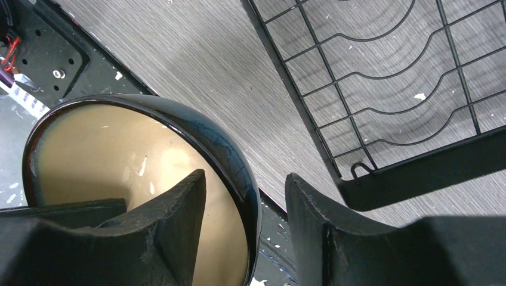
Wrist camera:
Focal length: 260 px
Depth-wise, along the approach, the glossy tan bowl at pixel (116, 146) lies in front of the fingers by 0.5 inches.
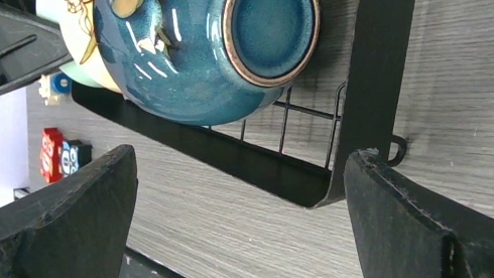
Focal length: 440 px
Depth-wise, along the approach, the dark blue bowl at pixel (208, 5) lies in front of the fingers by 2.7 inches.
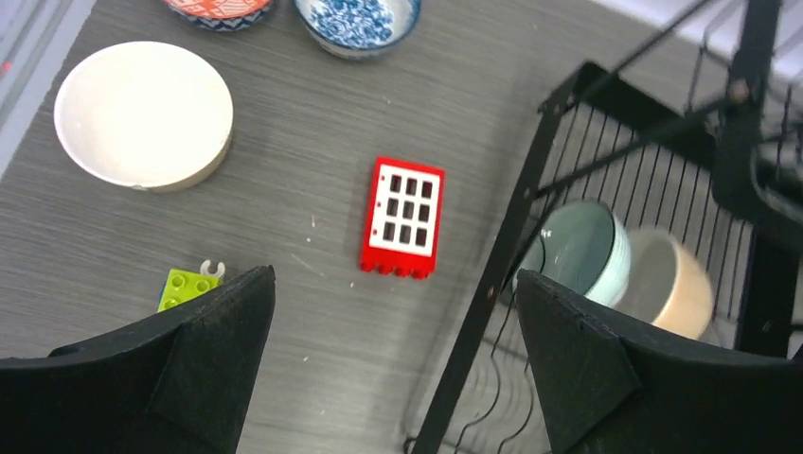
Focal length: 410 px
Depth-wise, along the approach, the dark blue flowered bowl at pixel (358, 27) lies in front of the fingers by 13.2 inches.
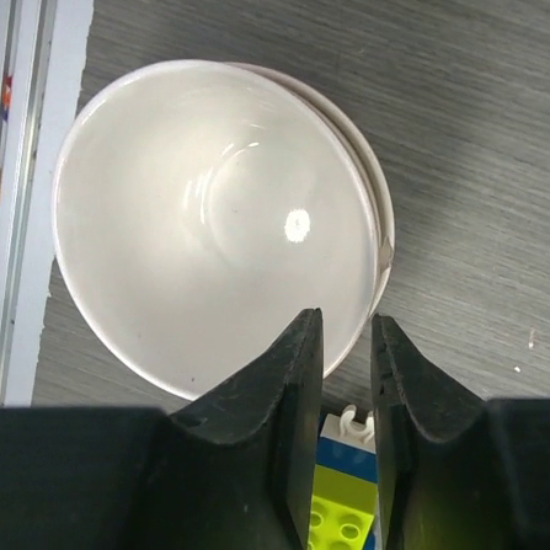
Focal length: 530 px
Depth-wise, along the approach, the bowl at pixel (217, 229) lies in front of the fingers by 2.5 inches.
